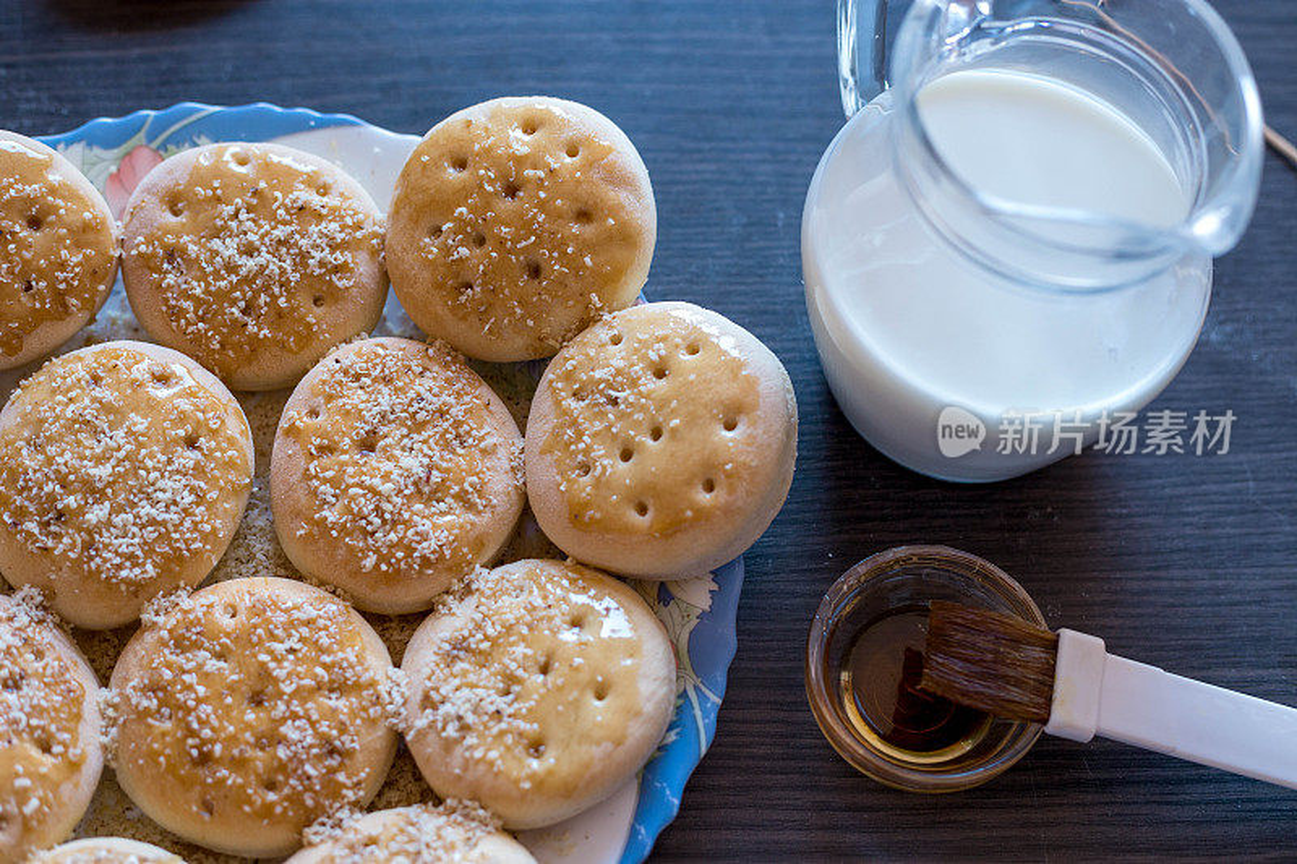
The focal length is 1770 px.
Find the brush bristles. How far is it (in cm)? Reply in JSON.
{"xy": [989, 662], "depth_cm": 51.5}
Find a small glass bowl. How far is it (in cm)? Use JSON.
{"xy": [894, 595], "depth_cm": 55.4}
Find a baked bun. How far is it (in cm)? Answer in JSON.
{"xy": [252, 715], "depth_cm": 48.9}
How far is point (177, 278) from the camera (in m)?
0.53
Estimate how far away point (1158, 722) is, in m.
0.52
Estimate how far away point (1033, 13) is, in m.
0.54
